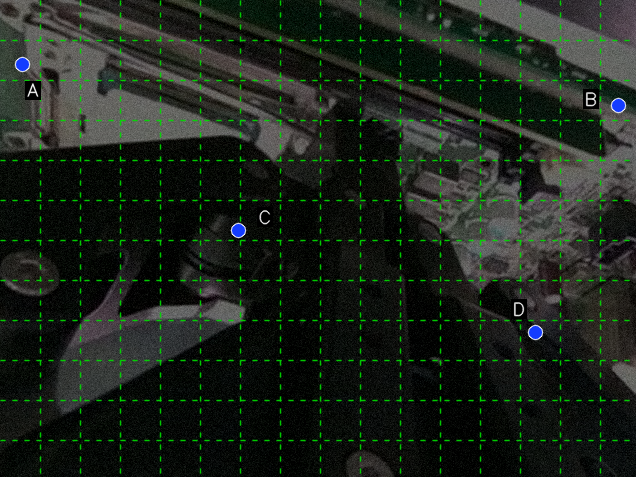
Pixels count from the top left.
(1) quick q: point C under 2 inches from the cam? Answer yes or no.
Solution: No
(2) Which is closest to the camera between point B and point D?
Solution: Point B
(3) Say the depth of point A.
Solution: 6.8 inches
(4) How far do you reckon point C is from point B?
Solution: 2.6 inches
